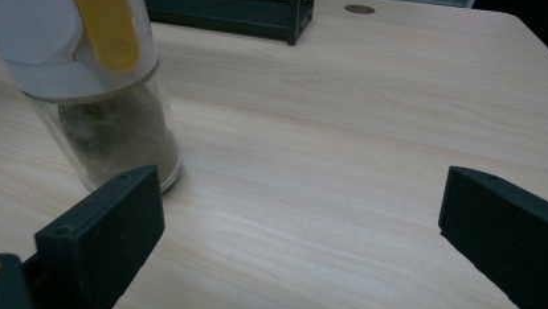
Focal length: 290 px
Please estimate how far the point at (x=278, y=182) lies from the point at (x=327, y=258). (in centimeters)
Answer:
4.8 centimeters
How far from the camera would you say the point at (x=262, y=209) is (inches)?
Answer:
5.6 inches
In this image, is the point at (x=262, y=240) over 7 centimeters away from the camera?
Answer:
yes
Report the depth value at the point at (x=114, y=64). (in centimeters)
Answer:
8.6 centimeters
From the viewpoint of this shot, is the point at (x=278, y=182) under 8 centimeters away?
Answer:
no
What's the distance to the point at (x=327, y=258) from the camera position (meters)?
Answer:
0.125 meters
